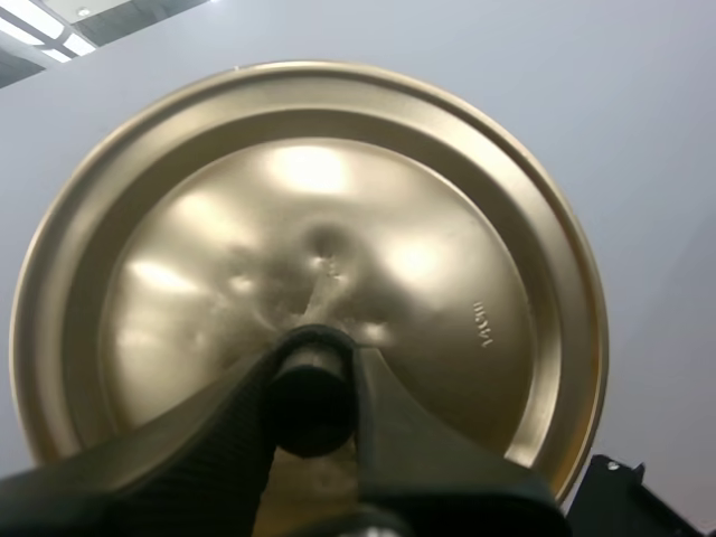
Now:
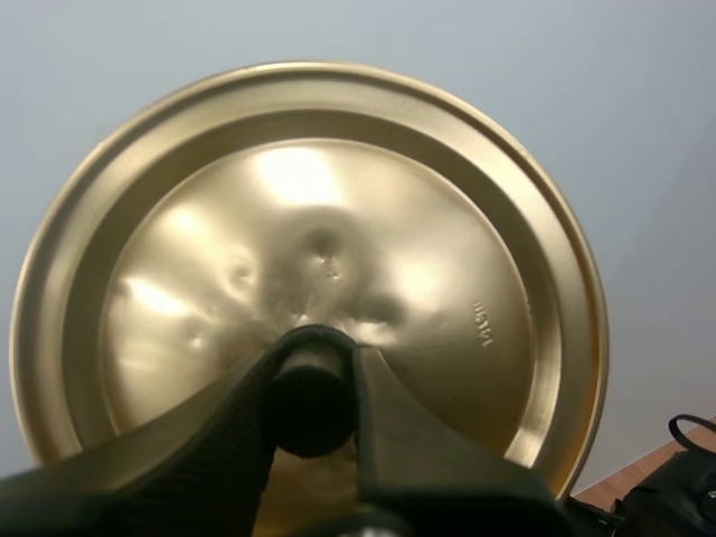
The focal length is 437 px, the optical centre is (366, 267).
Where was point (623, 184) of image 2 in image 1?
[620, 277]
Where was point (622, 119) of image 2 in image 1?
[617, 218]
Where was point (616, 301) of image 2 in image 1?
[618, 391]
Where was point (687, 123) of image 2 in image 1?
[677, 224]
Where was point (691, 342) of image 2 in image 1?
[697, 438]
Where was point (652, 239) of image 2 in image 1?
[651, 332]
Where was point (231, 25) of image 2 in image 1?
hidden
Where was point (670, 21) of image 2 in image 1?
[655, 136]
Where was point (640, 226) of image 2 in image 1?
[638, 318]
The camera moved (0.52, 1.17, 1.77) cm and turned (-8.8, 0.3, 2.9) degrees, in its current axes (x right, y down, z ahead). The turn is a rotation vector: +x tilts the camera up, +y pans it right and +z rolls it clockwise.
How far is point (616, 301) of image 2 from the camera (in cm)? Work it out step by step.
Match in image 1: (618, 391)
Lens distortion: small
Corrected for the turn = (618, 391) rotated by (8.8, -0.3, -2.9) degrees = (612, 308)
Shift in y = 308 − 301 = 7 px, too small to triangulate
Depth ≈ 49.6 cm
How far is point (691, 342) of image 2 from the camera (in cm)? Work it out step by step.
Match in image 1: (697, 438)
Lens distortion: small
Corrected for the turn = (697, 438) rotated by (8.8, -0.3, -2.9) degrees = (685, 348)
Shift in x = 685 − 691 = -6 px, too small to triangulate
Depth ≈ 54.7 cm
